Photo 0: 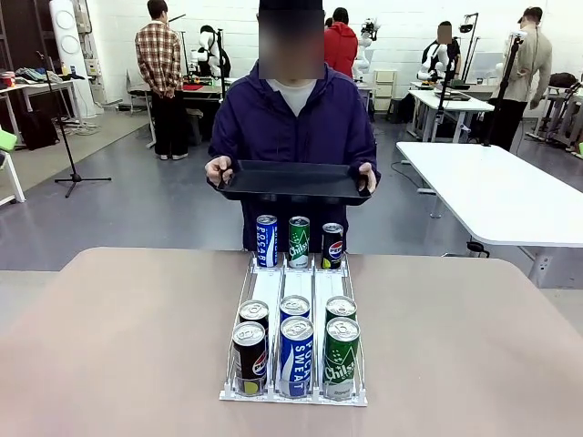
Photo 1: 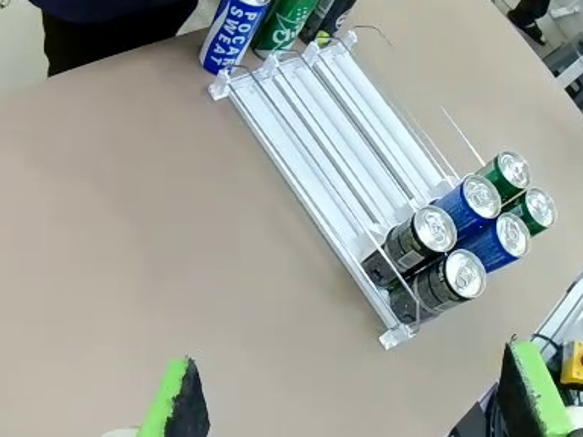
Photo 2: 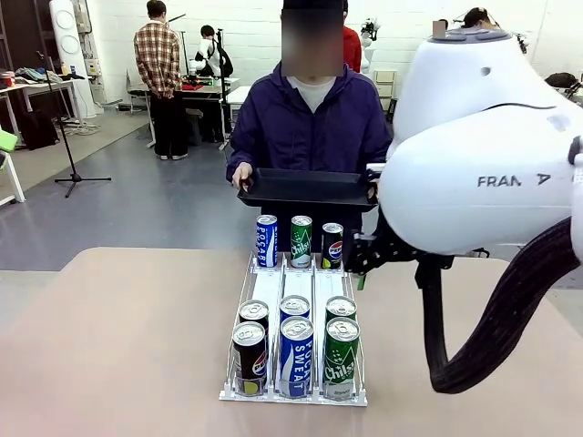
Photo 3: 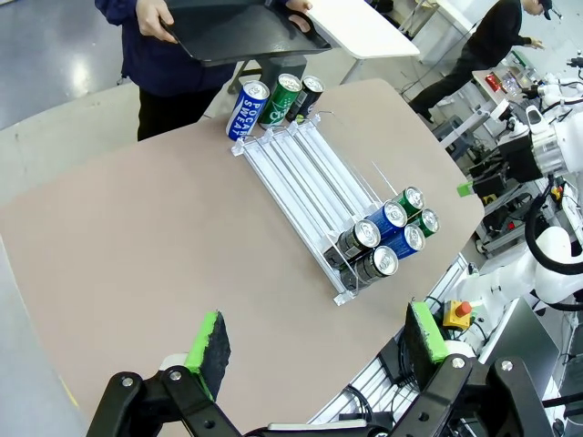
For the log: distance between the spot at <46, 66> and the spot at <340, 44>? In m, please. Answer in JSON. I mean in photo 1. {"result_m": 1.210}
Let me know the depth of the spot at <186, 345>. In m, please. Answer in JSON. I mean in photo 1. {"result_m": 0.527}
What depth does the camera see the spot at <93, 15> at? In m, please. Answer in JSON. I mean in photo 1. {"result_m": 0.728}
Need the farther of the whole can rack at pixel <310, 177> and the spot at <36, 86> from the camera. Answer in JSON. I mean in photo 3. {"result": "spot at <36, 86>"}
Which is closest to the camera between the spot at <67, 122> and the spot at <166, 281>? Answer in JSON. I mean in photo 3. {"result": "spot at <166, 281>"}
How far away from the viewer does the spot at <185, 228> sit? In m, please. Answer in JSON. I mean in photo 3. {"result_m": 0.553}
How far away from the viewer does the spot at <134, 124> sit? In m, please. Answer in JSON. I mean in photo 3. {"result_m": 1.603}
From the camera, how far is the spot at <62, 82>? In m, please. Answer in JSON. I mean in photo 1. {"result_m": 0.589}
